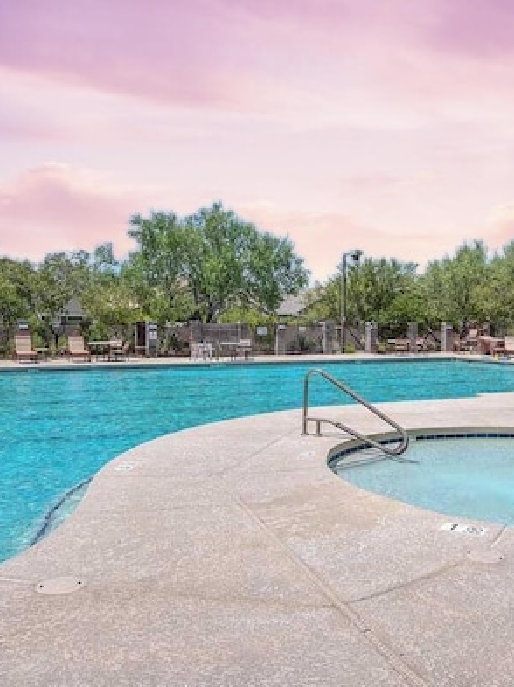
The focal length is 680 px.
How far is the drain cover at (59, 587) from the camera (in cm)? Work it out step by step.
Edges: (34, 590), (84, 581)
True span ≈ 26.1 cm
Span in the image = √((84 − 34)² + (590 − 581)²) = 51 px
Distance from the camera = focal length × true span / span in the image = 680 × 26.1 / 51 = 348.0 cm
